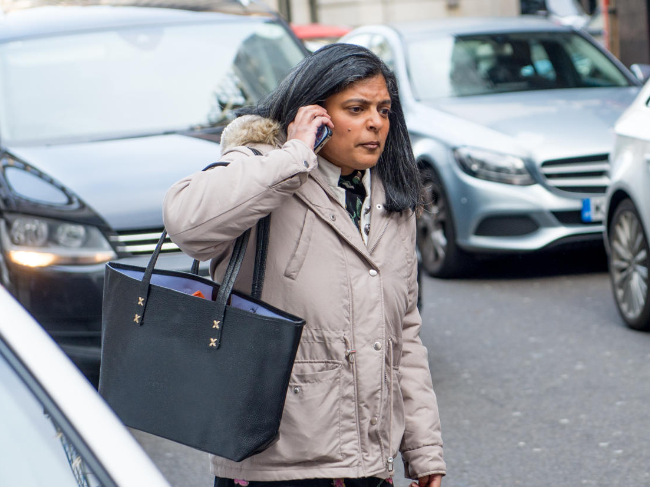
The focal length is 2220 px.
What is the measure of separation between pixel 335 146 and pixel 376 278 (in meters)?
0.31

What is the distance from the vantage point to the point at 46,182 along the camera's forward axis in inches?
397

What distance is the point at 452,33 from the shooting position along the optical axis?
1822 centimetres

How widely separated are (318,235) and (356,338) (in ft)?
0.79

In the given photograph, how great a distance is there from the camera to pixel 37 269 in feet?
32.0

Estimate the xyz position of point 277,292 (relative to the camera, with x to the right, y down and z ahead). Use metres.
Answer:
(-0.10, 0.11, 4.82)

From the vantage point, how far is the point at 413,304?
5316 millimetres

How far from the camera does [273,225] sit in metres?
4.83

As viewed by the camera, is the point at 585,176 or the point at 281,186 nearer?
the point at 281,186

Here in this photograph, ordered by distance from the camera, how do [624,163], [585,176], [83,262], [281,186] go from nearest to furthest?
[281,186]
[83,262]
[624,163]
[585,176]

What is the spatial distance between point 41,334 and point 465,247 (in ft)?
40.3

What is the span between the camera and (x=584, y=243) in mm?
15151

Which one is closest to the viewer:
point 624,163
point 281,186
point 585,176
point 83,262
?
point 281,186

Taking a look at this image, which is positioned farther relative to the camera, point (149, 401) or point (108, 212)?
point (108, 212)

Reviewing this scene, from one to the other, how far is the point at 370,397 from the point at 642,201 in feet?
23.5

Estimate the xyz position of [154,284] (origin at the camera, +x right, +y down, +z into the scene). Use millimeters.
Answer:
(-357, 87, 4657)

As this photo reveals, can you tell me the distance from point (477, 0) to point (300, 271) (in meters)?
52.4

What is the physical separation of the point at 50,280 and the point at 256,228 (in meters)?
4.98

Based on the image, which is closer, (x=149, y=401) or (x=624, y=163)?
(x=149, y=401)

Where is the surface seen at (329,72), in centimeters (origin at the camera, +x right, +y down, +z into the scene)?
(1, -38, 491)

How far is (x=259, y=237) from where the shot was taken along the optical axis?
4793 millimetres

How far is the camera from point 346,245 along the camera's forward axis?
4.87 metres

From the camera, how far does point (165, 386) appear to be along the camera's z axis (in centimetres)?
461
